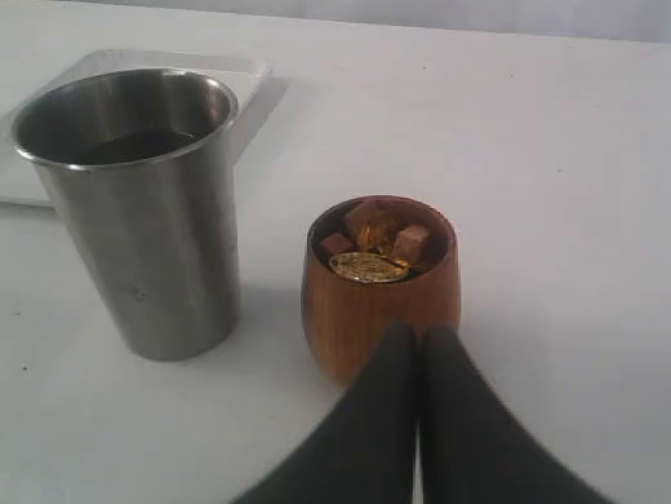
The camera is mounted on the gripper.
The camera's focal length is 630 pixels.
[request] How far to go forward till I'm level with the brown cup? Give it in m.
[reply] 0.140
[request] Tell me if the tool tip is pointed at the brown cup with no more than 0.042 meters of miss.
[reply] no
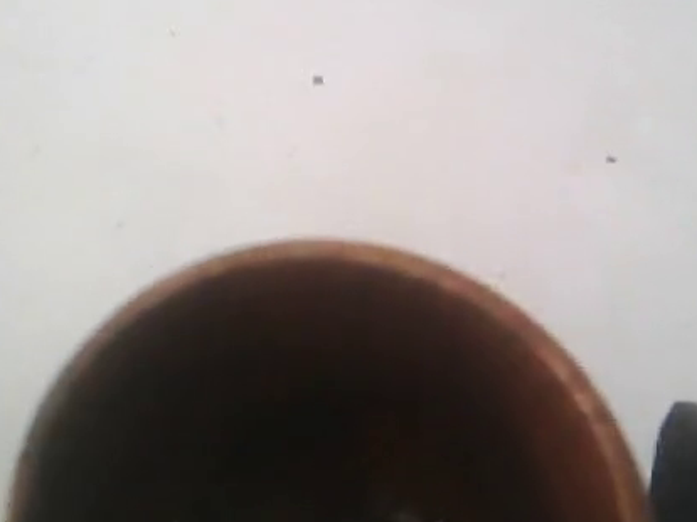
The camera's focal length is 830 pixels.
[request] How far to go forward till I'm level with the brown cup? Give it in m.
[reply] 0.031
